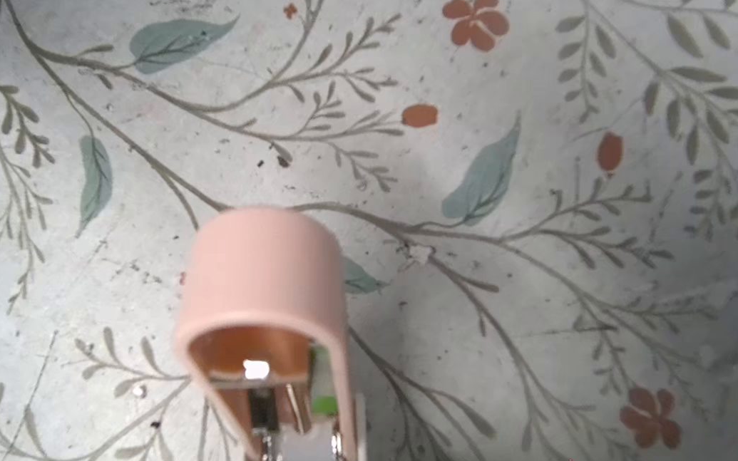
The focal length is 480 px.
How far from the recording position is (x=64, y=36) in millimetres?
137

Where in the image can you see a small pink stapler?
(262,274)

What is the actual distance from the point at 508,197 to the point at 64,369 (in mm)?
126

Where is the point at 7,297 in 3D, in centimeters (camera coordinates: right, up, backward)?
(-10.1, -1.8, -12.2)

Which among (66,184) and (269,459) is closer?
(269,459)

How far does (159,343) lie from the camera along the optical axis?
0.398 feet

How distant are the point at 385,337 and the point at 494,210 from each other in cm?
4.2

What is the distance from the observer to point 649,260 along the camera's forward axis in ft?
0.423

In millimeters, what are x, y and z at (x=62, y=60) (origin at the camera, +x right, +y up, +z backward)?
(-90, 47, -135)

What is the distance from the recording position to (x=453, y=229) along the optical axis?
5.08 inches

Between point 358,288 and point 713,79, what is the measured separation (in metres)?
0.105

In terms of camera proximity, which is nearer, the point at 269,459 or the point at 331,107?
the point at 269,459

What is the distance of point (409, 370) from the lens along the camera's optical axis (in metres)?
0.122

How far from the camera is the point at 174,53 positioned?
0.447 ft

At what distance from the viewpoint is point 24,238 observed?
0.411 feet

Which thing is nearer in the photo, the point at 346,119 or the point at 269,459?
the point at 269,459

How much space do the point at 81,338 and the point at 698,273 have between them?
160 millimetres

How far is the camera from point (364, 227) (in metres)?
0.128
